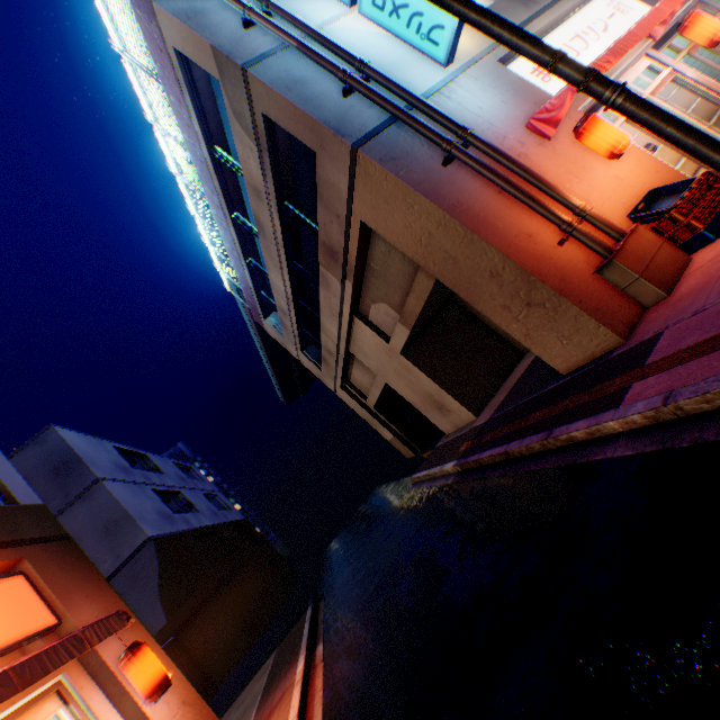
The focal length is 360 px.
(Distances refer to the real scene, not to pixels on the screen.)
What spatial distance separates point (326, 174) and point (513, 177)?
3.81 meters

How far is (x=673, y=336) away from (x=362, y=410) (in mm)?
16264

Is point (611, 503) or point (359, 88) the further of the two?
point (359, 88)

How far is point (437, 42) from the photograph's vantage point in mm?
7551

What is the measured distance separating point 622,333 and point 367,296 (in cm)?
724

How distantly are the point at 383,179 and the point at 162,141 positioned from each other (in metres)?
11.1

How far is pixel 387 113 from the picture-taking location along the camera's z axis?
22.4ft

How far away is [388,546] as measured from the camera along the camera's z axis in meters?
10.1

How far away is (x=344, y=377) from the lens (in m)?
19.1

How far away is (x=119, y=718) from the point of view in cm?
593

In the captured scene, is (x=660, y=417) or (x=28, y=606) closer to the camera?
(x=660, y=417)

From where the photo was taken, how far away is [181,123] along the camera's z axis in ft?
35.7

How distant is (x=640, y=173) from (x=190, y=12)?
394 inches

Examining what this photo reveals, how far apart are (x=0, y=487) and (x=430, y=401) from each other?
1186cm

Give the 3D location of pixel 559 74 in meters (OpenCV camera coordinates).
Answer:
(2.28, -3.26, 4.11)

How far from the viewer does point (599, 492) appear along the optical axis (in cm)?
382

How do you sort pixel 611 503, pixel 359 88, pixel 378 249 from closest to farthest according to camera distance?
pixel 611 503 < pixel 359 88 < pixel 378 249

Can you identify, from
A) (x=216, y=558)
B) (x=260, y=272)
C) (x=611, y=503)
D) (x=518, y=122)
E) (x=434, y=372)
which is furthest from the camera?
(x=216, y=558)

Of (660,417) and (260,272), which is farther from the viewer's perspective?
(260,272)

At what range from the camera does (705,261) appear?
527cm

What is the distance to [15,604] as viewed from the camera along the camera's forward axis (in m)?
5.86

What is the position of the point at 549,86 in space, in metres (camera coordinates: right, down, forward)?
(4.38, -6.33, 8.32)

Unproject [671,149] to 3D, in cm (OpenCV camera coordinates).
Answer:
(680, -461, 788)
